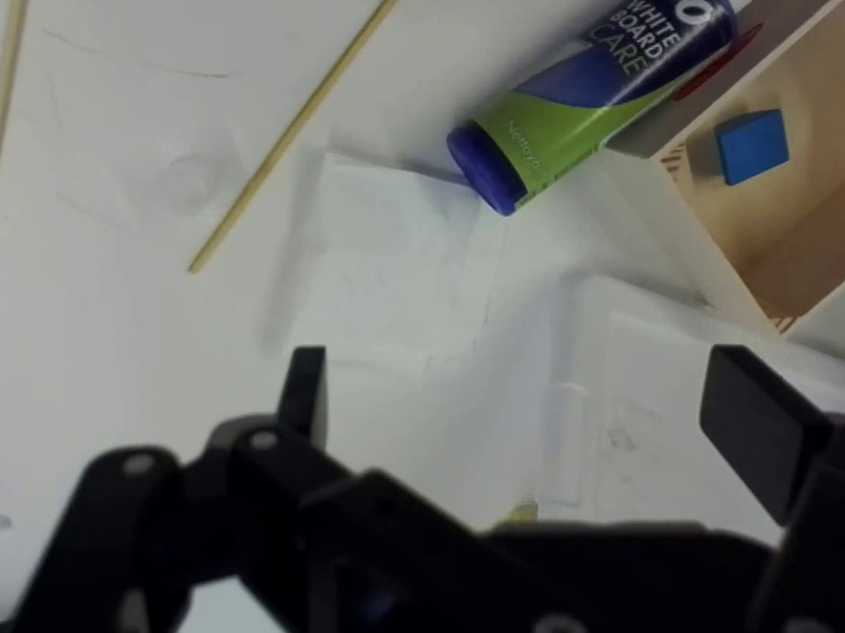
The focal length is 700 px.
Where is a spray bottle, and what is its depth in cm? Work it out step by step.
Location: (649, 44)
Opposite edges: (598, 21), (659, 101)
Size in the image = √((659 − 598)² + (101 − 21)²) = 101 px
Real size ≈ 4.9 cm
Depth = focal length × real size ÷ size in the image = 700 × 4.9 ÷ 101 = 34.0 cm
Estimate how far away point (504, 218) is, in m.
0.390
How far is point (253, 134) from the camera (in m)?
0.353
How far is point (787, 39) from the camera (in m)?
0.325
